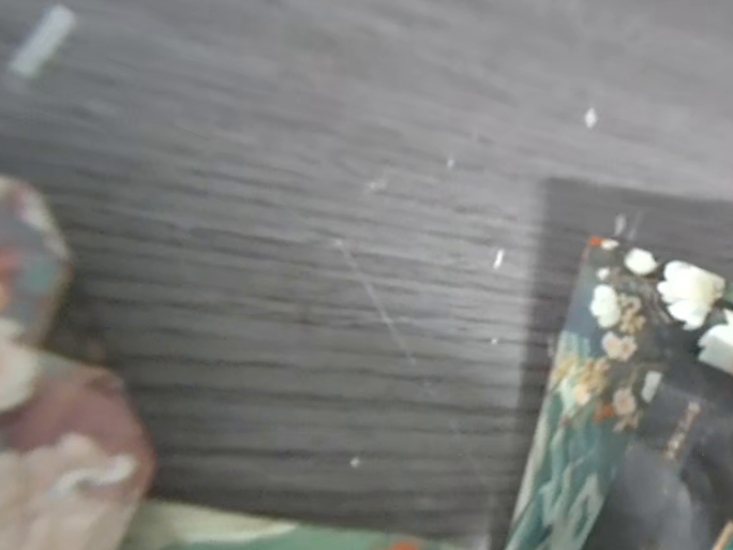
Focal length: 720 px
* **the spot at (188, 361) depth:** 11 centimeters
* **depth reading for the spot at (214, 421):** 11 centimeters
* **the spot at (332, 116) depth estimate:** 11 centimeters
